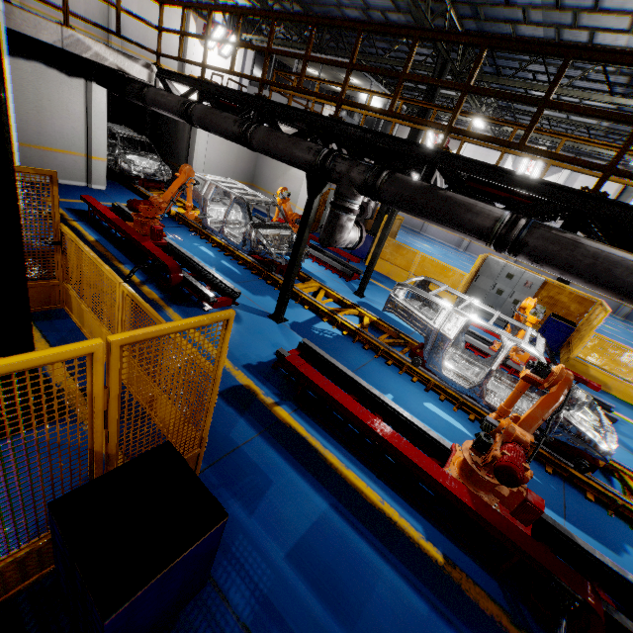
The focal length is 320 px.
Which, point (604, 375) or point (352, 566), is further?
point (604, 375)

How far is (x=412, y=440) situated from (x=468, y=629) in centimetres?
225

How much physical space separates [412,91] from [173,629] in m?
27.8

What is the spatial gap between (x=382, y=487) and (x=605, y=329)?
826 inches

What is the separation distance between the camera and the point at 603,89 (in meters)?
12.7

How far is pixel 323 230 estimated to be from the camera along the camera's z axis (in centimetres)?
550

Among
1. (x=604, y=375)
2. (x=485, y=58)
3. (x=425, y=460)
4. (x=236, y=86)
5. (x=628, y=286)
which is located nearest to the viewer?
(x=628, y=286)

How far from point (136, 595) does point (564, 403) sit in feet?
16.8

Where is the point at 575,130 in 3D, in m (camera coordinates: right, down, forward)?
(13.79, -9.94, 16.88)

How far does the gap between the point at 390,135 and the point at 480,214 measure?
2.06 m

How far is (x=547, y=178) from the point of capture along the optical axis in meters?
23.8

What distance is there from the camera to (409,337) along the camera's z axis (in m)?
8.24

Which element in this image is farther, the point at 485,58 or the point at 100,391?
the point at 485,58

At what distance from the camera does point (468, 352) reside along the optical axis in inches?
305

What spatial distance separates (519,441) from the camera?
160 inches

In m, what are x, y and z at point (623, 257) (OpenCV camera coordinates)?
(3.29, -0.63, 3.39)

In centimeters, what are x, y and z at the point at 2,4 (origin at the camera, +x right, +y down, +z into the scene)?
(-576, -572, 580)

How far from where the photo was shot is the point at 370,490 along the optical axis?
425cm

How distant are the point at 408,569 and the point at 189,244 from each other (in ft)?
30.6

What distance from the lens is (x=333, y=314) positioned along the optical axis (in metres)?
8.09

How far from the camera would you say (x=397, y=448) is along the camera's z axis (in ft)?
13.8

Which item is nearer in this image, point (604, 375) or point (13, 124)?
point (13, 124)

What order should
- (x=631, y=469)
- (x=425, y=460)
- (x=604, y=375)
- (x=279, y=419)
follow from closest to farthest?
(x=425, y=460)
(x=279, y=419)
(x=631, y=469)
(x=604, y=375)
